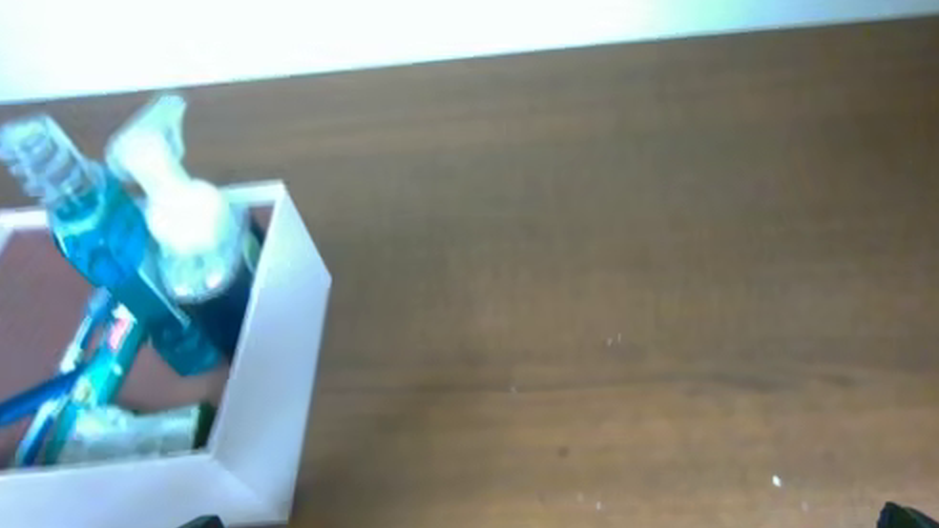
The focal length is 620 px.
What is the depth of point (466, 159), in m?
0.547
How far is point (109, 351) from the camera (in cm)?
41.3
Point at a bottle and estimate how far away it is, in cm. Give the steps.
Location: (96, 218)
Opposite edges: (18, 120), (206, 371)
Span in pixels = √((206 - 18)² + (371 - 120)²) = 314 px
True span ≈ 17.5 cm
Depth = focal length · true span / span in pixels = 620 · 17.5 / 314 = 34.6 cm
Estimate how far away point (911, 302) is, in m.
0.414
